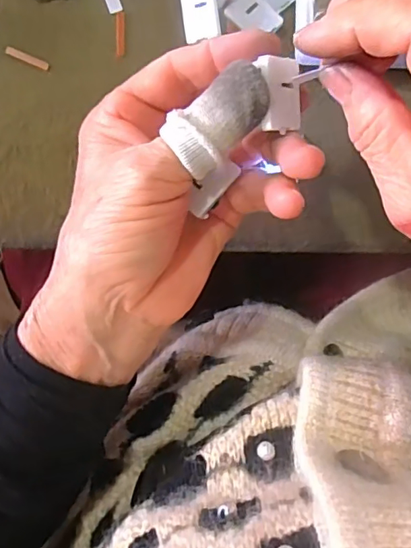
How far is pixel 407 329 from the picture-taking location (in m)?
0.356

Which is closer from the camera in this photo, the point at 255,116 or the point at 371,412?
the point at 255,116

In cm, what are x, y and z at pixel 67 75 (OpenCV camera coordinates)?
(-7.1, -10.3, 26.0)

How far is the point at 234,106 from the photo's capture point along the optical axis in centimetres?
17.8

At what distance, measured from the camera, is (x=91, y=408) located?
0.233 m

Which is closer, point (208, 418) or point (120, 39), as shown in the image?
point (120, 39)

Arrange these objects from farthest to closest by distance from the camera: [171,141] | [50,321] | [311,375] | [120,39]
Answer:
[120,39]
[311,375]
[50,321]
[171,141]

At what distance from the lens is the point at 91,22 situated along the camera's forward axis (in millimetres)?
255

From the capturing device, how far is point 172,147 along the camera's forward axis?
0.180 meters

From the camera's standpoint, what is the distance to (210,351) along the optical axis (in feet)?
1.040

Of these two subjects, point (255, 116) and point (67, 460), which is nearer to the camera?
point (255, 116)

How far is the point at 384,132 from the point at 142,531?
6.99 inches

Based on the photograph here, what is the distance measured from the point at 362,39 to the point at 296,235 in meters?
0.149

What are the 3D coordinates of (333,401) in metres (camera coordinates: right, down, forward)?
(0.055, 0.055, 0.225)

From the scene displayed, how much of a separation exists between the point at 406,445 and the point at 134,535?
0.386 feet

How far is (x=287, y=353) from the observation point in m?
0.299

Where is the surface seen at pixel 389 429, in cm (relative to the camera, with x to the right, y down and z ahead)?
(7.9, 6.6, 22.3)

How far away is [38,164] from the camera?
264 mm

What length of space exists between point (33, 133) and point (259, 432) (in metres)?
0.185

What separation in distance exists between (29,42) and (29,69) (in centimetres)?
1.4

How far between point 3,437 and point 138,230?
112 millimetres

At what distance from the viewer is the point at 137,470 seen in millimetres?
298

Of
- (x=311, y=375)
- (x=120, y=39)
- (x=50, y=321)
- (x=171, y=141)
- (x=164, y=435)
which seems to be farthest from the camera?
(x=164, y=435)
